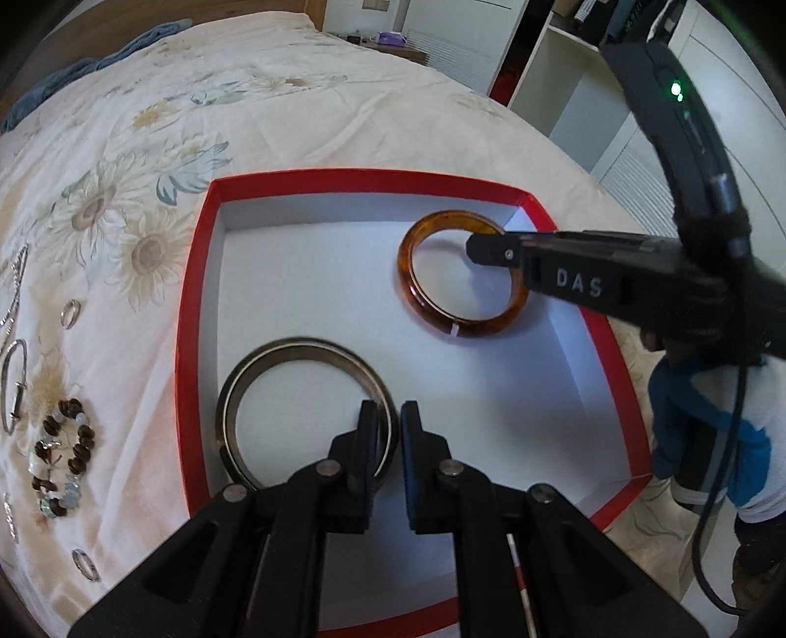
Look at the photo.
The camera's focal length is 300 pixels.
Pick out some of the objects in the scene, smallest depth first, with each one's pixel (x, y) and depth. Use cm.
silver ring: [267, 356]; 12.2 cm
amber brown bangle: [446, 322]; 14.7 cm
red white box: [550, 397]; 14.9 cm

